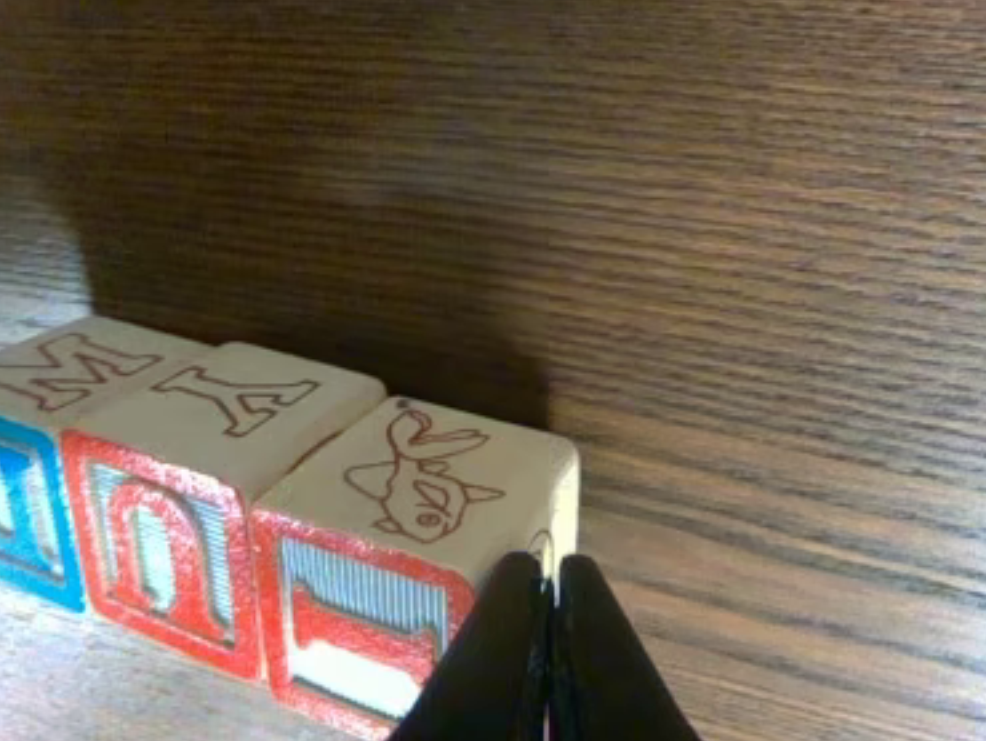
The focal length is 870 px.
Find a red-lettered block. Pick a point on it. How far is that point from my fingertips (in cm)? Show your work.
Where the fingertips would meet: pixel (539, 597), depth: about 9.5 cm
Red-lettered block: pixel (179, 454), depth: about 10.4 cm
Ahead = object depth - fingertip depth = 10.4 - 9.5 = 0.9 cm
Right of the fingertips: about -4.3 cm
Down from the fingertips: about -1.4 cm
Straight-line distance = sqrt(ahead^2 + right^2 + down^2) = sqrt(0.9^2 + (-4.3)^2 + (-1.4)^2) = 4.6 cm
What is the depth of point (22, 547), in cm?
11.8
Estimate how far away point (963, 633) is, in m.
0.12
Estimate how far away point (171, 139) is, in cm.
12.9
